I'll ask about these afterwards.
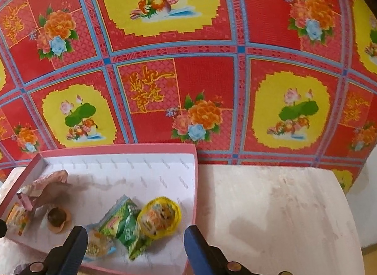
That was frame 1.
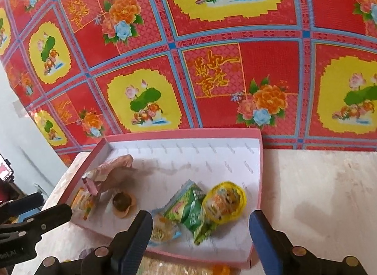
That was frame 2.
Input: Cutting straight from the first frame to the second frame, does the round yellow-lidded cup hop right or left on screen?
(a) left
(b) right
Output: (b)
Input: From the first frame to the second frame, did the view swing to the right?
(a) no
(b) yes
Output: (a)
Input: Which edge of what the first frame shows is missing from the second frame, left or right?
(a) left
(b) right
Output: (b)
